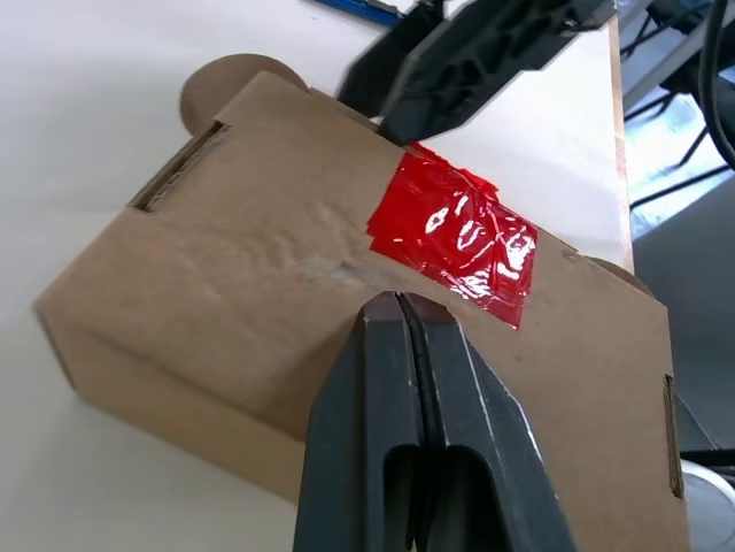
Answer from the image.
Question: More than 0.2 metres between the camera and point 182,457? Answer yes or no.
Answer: No

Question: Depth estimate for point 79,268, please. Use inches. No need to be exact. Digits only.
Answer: 3

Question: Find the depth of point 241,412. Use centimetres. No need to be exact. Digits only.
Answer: 8

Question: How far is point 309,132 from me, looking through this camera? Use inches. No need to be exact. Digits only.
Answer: 5

